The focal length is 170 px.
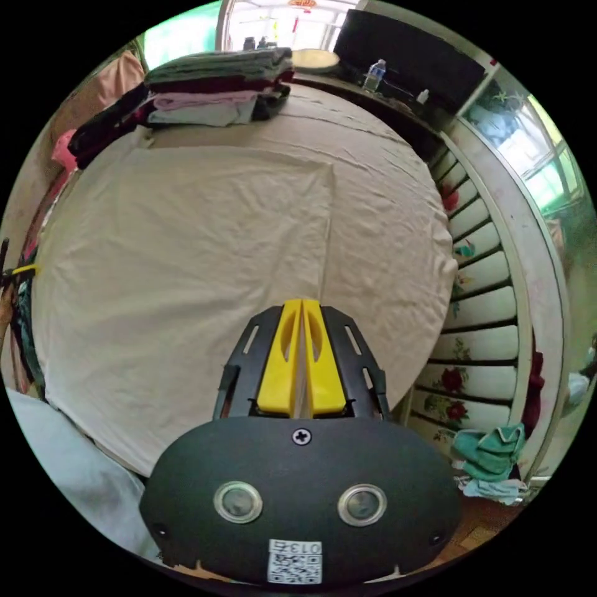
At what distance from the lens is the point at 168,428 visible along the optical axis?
16.1cm

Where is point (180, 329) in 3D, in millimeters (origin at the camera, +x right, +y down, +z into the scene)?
(-156, 35, 194)

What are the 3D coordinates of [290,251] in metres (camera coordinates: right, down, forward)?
(-0.013, -0.072, 0.240)

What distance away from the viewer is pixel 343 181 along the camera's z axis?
0.292 meters

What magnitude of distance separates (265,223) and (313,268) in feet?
0.326

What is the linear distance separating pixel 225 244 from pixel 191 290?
80 millimetres

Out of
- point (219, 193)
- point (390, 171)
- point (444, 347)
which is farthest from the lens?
point (444, 347)

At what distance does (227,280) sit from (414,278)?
12.08 inches

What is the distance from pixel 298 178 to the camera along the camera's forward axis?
27.3 centimetres

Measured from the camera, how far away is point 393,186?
322 mm

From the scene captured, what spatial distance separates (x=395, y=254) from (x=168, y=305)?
365 millimetres

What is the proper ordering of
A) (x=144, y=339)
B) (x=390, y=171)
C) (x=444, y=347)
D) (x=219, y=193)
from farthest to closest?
(x=444, y=347)
(x=390, y=171)
(x=219, y=193)
(x=144, y=339)

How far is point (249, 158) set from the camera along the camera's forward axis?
0.879 ft

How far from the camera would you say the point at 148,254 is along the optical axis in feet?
0.666

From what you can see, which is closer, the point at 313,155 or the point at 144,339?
the point at 144,339

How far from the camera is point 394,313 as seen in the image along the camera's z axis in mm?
250

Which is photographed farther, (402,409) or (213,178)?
(402,409)

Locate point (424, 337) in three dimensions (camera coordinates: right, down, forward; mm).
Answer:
(215, 61, 253)

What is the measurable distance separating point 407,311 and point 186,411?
0.360m

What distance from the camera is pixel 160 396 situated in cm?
17.0

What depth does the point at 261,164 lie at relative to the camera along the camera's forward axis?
26.9cm

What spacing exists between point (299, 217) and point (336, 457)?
281 mm
